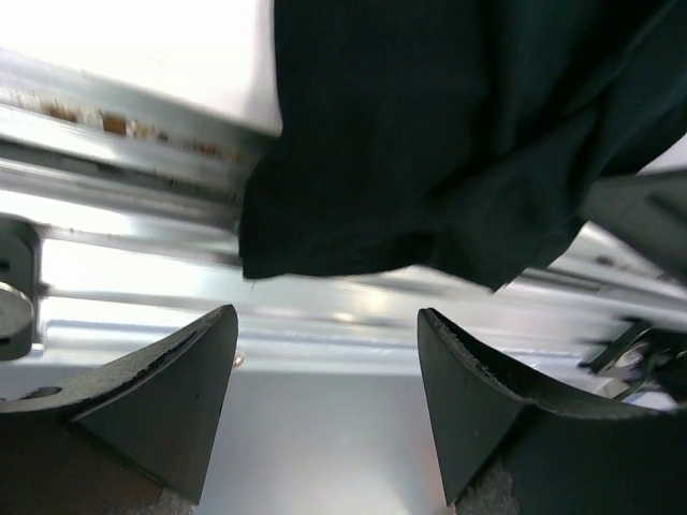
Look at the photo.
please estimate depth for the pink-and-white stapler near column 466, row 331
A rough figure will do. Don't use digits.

not in this picture

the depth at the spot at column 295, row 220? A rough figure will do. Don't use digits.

seventeen centimetres

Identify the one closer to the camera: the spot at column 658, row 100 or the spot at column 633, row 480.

the spot at column 633, row 480

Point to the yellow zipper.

not found

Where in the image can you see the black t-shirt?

column 429, row 141

